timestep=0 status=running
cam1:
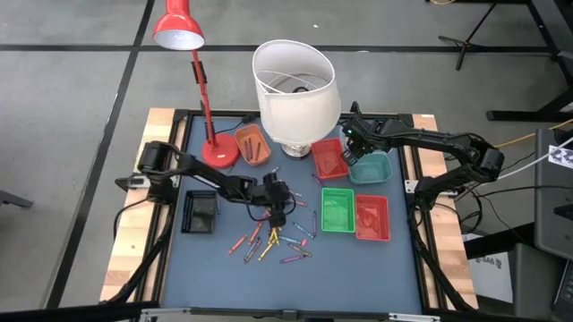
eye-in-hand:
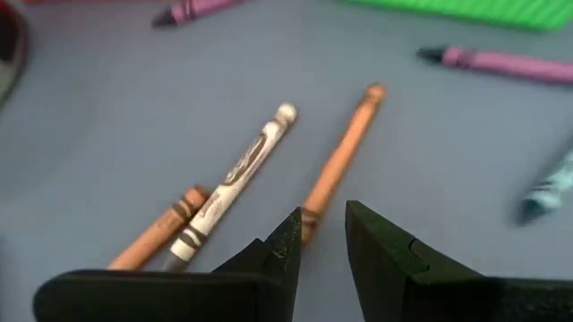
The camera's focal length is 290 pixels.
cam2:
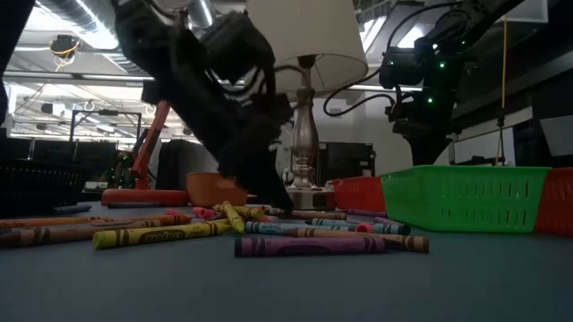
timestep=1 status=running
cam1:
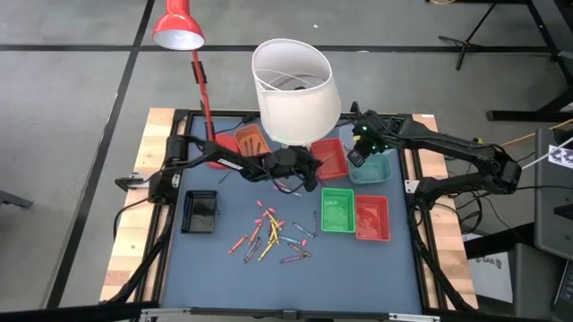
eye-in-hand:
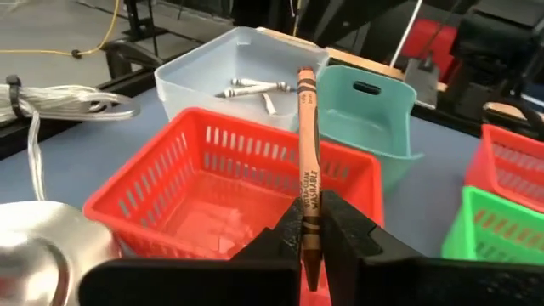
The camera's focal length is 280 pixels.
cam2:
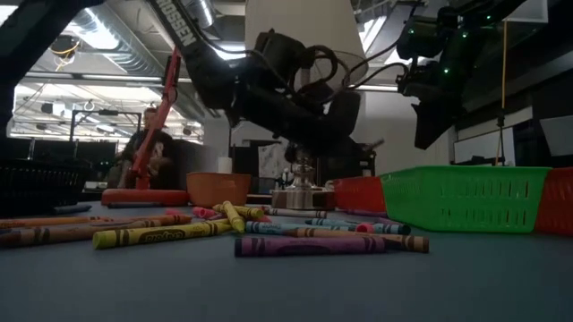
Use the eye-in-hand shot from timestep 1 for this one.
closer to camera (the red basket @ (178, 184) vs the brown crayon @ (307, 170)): the brown crayon
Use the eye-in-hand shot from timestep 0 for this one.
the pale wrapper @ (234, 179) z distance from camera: 118 mm
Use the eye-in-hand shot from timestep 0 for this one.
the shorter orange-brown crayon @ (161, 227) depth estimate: 112 mm
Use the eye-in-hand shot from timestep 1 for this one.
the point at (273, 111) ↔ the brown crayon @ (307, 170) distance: 215 mm
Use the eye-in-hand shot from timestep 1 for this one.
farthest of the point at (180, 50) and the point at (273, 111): the point at (180, 50)
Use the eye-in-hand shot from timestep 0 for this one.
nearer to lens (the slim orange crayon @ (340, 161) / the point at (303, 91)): the slim orange crayon @ (340, 161)
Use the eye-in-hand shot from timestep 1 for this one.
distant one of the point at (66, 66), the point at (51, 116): the point at (66, 66)
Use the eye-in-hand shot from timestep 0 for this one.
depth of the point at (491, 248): 111 mm
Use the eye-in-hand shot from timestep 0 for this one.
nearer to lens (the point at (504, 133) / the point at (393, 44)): the point at (504, 133)
